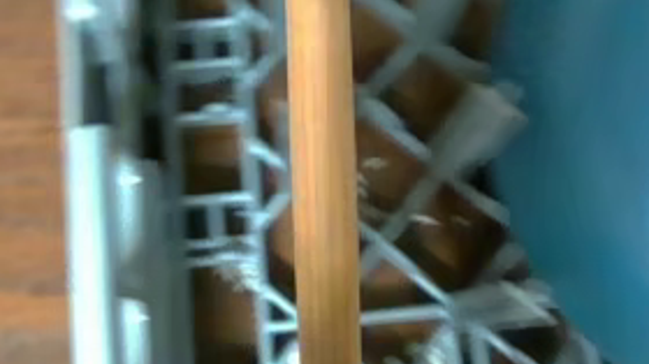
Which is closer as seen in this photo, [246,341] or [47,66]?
[246,341]

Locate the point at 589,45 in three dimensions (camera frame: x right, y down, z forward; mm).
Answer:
(71, -36, 200)

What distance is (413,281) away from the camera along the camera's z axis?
0.887ft

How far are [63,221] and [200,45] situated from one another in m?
0.083

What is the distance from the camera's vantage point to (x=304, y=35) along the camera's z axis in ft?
0.277

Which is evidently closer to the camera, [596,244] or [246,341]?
[596,244]

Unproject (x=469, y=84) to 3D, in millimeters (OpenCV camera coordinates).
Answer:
(56, -38, 292)

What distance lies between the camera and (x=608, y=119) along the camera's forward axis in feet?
0.634

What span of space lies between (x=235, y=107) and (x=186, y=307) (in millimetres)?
74

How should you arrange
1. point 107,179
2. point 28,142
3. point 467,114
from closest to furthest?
1. point 107,179
2. point 467,114
3. point 28,142

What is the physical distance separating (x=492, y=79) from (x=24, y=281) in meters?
0.181

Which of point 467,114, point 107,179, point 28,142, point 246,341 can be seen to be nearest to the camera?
point 107,179

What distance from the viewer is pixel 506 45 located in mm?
226

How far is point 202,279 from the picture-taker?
10.63 inches

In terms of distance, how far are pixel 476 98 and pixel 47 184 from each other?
0.544 ft

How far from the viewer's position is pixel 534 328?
0.266 metres

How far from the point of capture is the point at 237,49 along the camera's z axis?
0.917 ft

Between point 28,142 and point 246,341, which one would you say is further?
point 28,142

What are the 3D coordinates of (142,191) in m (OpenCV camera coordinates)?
(-0.051, 0.003, 0.212)

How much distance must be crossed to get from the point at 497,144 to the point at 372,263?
0.068 m

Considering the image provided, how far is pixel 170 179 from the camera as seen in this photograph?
10.35 inches

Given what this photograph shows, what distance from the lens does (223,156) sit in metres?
0.278

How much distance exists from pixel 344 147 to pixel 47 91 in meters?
0.235
